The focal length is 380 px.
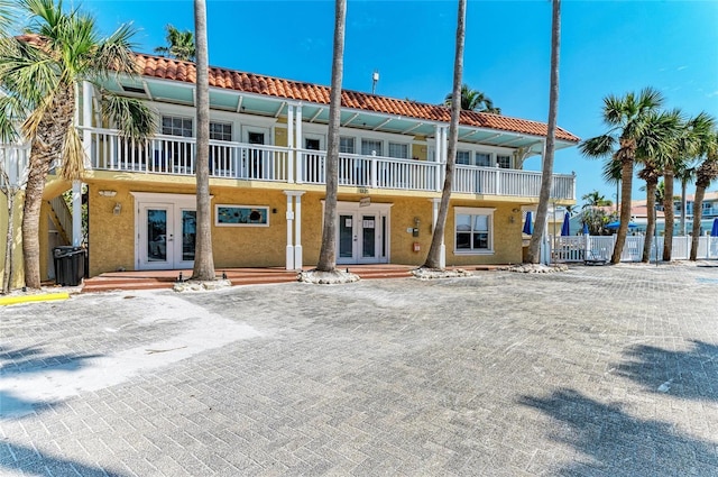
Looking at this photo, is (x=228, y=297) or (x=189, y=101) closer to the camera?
(x=228, y=297)

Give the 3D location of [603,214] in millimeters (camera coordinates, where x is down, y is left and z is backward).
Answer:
(-2299, -23812, -37094)

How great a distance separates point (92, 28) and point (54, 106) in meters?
1.99

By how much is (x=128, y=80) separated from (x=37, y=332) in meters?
8.39

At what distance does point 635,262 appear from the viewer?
20016 millimetres

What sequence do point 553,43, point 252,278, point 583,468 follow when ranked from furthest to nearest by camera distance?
point 553,43, point 252,278, point 583,468

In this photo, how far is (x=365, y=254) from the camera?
1573cm

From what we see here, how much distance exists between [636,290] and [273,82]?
13111 mm

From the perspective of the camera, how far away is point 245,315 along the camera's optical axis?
721cm

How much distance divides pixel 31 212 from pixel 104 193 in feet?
10.3

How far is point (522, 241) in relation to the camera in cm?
1917

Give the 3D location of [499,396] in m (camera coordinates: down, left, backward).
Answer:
(1.57, -1.40, -3.77)

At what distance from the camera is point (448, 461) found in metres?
2.70

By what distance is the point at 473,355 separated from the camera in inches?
197

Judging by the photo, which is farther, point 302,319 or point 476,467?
point 302,319

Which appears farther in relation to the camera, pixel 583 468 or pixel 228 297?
pixel 228 297

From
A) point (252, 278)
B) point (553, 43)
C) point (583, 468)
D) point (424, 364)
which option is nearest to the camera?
point (583, 468)

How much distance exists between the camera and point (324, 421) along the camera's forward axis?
129 inches

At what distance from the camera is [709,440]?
299cm

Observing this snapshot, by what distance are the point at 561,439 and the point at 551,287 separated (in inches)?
354

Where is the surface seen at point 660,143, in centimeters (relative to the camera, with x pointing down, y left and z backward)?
(-408, -1290, -1628)

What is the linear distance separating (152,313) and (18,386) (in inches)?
134

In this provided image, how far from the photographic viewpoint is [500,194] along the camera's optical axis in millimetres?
15891
